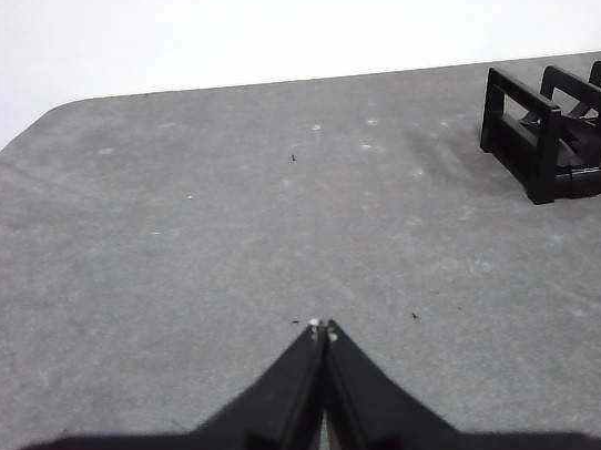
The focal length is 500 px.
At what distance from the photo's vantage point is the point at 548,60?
731 mm

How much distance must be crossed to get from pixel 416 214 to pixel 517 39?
488 millimetres

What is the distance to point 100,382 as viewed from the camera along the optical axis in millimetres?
285

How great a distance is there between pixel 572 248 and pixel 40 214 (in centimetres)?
43.8

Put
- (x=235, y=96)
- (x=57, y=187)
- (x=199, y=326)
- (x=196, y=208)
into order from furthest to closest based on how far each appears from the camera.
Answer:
(x=235, y=96), (x=57, y=187), (x=196, y=208), (x=199, y=326)

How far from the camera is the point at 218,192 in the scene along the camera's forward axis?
0.467 meters

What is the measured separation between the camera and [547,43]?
748mm

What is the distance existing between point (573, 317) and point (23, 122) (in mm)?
769

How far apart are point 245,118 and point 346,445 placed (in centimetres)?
57.4

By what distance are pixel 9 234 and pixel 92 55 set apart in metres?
0.380

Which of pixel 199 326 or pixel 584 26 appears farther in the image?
pixel 584 26

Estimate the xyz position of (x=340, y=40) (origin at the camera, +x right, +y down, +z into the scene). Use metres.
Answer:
(0.059, -0.266, 0.731)

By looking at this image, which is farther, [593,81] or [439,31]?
[439,31]

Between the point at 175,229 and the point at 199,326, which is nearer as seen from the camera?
the point at 199,326

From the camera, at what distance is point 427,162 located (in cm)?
48.3

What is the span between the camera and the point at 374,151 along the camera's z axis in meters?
0.514

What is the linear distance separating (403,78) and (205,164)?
345mm

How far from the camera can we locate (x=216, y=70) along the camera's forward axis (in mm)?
745

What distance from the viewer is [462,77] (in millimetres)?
694

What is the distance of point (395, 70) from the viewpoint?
0.757 m

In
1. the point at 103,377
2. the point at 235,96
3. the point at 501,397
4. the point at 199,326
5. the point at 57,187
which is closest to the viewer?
the point at 501,397

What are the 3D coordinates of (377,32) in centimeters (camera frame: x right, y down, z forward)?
(11.1, -27.7, 72.8)

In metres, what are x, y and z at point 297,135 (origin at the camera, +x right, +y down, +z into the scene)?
(-0.003, -0.100, 0.567)
